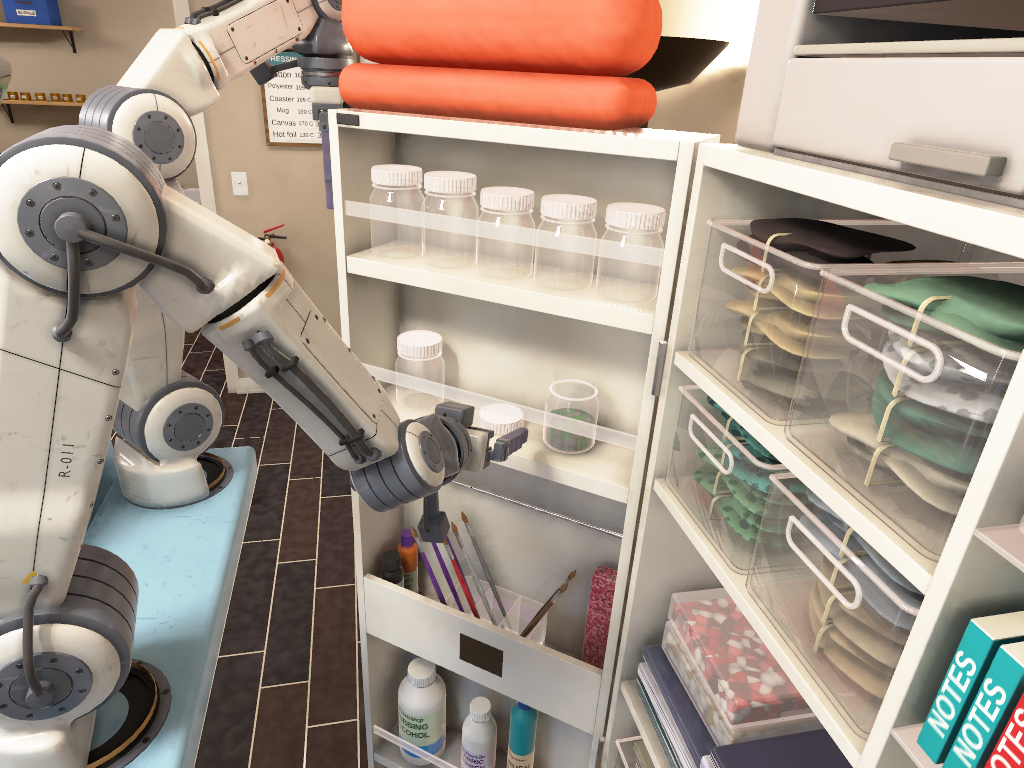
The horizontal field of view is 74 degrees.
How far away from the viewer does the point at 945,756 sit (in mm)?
396

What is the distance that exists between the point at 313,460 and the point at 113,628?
9.649ft

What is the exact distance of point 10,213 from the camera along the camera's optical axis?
36.7 cm

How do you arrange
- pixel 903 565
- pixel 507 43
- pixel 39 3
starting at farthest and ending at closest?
pixel 39 3, pixel 507 43, pixel 903 565

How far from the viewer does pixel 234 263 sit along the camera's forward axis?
435 millimetres

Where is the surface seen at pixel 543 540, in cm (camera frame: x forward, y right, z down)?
(101.7, 4.8, 23.6)

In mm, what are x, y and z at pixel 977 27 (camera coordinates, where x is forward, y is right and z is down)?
(534, 369, -283)

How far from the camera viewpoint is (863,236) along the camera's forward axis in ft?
1.832

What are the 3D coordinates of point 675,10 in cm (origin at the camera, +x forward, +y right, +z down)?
(162.3, 39.4, -89.9)

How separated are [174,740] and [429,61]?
27.68 inches

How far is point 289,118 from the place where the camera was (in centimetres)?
342.5

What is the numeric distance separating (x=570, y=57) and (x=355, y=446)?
1.437 ft

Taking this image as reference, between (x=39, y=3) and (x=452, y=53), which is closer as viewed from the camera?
(x=452, y=53)

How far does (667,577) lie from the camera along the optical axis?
2.688 ft

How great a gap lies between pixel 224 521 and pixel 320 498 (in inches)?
91.88

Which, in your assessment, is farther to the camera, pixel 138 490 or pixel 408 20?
pixel 138 490

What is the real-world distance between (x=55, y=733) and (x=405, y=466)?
1.042 ft

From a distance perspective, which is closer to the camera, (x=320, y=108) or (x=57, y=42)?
(x=320, y=108)

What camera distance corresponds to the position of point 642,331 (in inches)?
27.82

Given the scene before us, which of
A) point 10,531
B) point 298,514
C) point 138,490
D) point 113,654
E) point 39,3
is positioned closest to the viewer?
point 10,531

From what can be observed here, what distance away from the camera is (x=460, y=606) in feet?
3.502

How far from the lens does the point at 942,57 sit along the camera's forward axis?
381 mm

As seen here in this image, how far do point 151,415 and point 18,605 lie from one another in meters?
0.348
